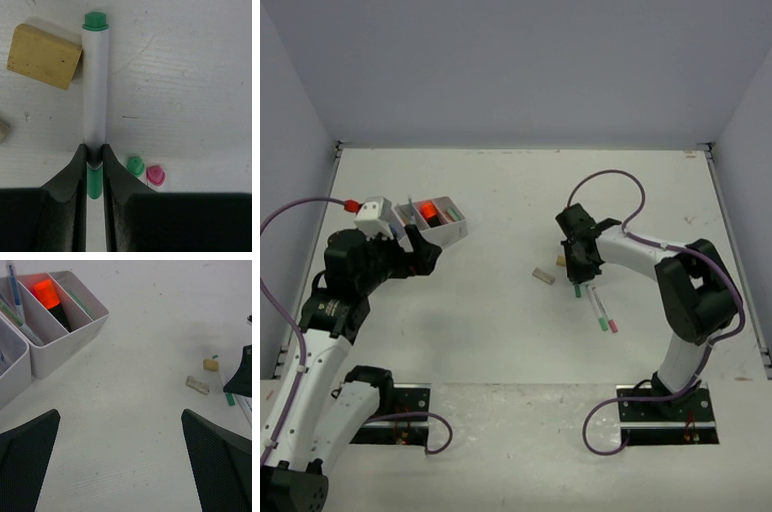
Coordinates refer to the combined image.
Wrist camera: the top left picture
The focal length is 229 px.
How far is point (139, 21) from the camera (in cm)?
11.2
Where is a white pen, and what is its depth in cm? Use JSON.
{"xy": [95, 83], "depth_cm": 11.9}
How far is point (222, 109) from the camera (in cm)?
13.8
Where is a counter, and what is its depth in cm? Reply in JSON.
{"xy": [198, 61], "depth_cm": 12.2}
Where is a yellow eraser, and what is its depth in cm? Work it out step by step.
Position in the image: (44, 56)
Edge pixels: (11, 44), (76, 68)
Size in pixels = √((76 − 11)² + (68 − 44)²) = 69 px
Real size ≈ 3.2 cm
Distance from the camera = focal length × real size / size in pixels = 229 × 3.2 / 69 = 10.6 cm
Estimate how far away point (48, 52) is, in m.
0.107
